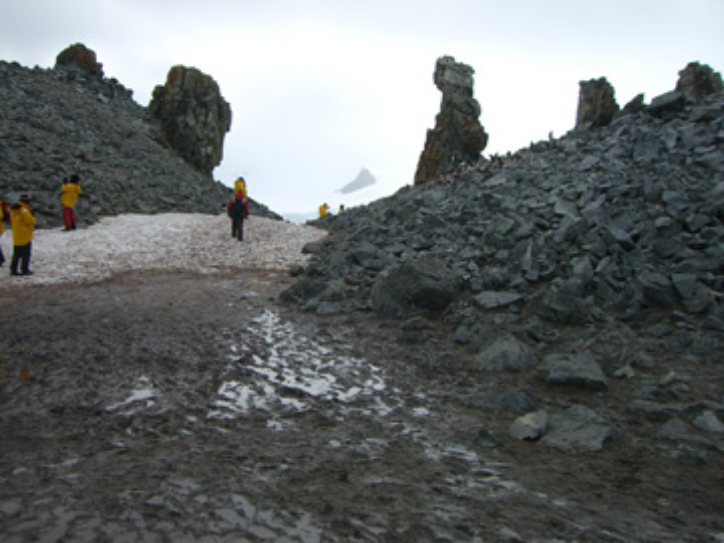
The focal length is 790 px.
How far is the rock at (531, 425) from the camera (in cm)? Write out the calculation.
Edge pixels: (510, 426), (547, 426)
True size ≈ 25.5 cm
Apparent size = 547 − 510 = 37 px
Depth = focal length × true size / apparent size = 790 × 25.5 / 37 = 544.5 cm
